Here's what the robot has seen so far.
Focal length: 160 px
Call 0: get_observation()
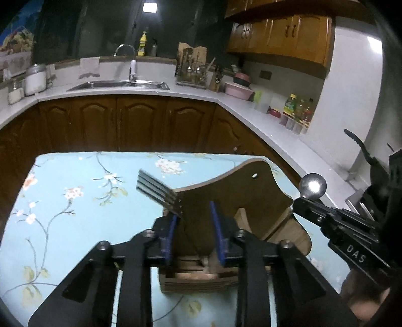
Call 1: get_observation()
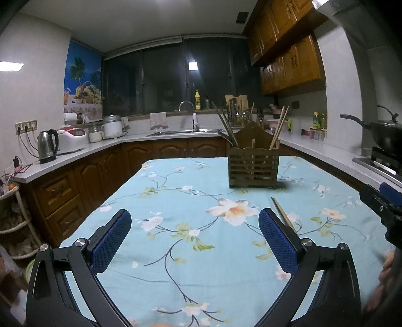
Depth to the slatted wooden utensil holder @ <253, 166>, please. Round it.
0.40 m.
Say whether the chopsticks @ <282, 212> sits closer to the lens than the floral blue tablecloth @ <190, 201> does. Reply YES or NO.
YES.
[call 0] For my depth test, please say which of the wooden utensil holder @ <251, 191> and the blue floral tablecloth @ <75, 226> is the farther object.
The blue floral tablecloth.
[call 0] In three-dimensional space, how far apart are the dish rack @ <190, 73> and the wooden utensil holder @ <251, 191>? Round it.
1.37 m.
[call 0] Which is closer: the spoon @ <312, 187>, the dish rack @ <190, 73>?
The spoon.
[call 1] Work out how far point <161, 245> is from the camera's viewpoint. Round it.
0.23 m.
